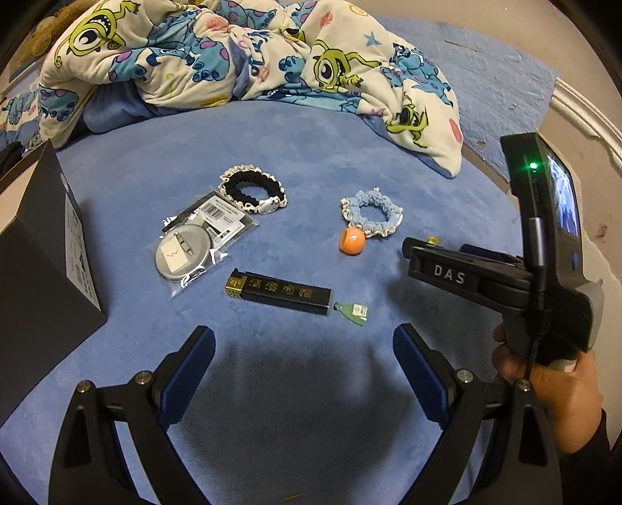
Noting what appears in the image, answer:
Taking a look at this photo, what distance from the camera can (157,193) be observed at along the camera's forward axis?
0.245 meters

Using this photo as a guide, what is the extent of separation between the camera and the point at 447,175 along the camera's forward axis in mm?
330

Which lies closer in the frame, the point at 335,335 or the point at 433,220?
the point at 335,335

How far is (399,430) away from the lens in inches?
4.89

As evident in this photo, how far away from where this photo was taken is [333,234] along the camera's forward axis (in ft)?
0.744

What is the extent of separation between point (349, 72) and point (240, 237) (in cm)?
57.0

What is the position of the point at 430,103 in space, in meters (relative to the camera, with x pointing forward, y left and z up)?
(0.350, -0.251, 0.313)

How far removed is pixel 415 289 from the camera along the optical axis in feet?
0.641

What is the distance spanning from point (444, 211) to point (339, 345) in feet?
0.752

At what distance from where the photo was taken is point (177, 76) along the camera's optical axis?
365mm

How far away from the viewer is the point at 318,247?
0.215 m

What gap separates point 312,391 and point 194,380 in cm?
8.4

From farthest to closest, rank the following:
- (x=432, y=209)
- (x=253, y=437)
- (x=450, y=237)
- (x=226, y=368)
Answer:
(x=432, y=209), (x=450, y=237), (x=226, y=368), (x=253, y=437)

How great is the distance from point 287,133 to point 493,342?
417 millimetres

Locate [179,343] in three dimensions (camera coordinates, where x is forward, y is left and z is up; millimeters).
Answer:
(149, 91, -60)

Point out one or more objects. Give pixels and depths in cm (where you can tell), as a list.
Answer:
- black lighter-shaped bar (279, 291): 17.0 cm
- bagged round badge (194, 249): 18.7 cm
- dark box (43, 249)
- tiny green charm (353, 312): 16.9 cm
- black scrunchie (253, 193): 25.0 cm
- cartoon-print blanket (249, 62): 42.6 cm

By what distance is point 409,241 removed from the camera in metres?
0.190
